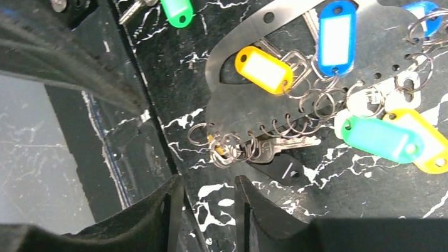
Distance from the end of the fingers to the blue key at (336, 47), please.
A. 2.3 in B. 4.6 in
B
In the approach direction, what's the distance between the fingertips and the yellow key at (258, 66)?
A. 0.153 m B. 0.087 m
B
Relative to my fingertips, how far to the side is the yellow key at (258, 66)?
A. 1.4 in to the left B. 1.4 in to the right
B
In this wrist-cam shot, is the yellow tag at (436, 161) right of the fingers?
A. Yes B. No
A
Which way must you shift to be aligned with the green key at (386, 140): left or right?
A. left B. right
B
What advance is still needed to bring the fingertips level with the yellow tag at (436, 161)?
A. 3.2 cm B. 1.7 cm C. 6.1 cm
B
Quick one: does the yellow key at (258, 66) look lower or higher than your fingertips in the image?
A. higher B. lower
A
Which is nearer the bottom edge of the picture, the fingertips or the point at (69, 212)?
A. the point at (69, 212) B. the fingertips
A
